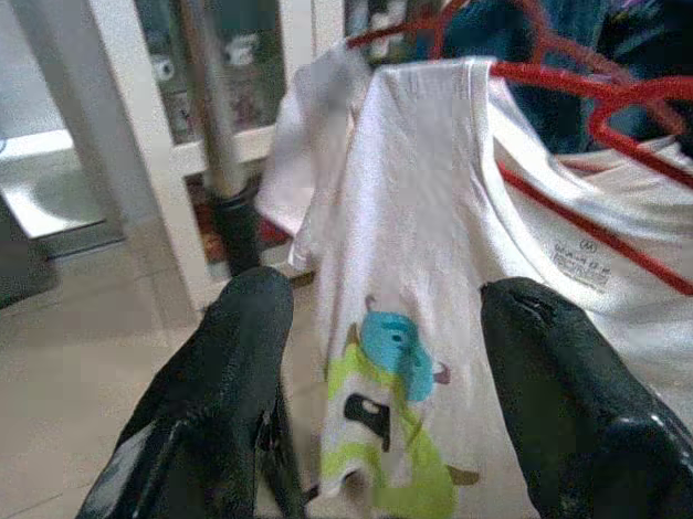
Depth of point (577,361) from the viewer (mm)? 67
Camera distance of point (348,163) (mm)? 326
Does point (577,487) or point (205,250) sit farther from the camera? point (205,250)
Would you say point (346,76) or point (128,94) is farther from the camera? point (128,94)
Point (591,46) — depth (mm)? 329
